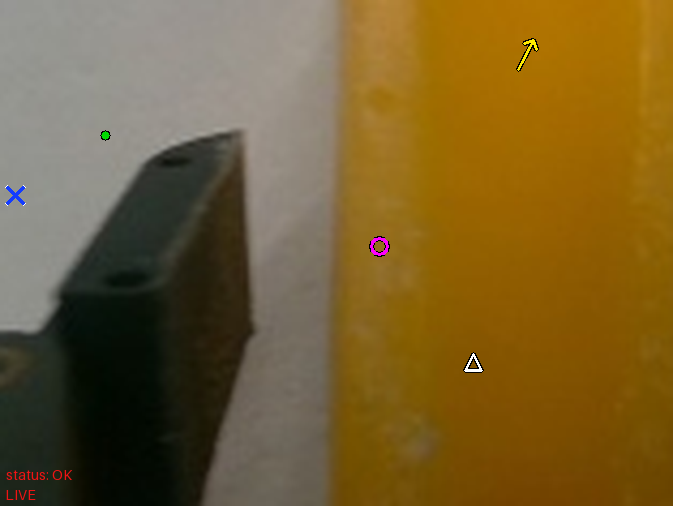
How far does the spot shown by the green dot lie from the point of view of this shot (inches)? About 5.2 inches
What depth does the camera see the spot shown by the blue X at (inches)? About 5.2 inches
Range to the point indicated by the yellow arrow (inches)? About 2.8 inches
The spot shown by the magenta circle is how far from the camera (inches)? About 2.9 inches
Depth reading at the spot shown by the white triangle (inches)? About 2.8 inches
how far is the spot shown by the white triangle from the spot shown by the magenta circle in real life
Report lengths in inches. About 0.5 inches
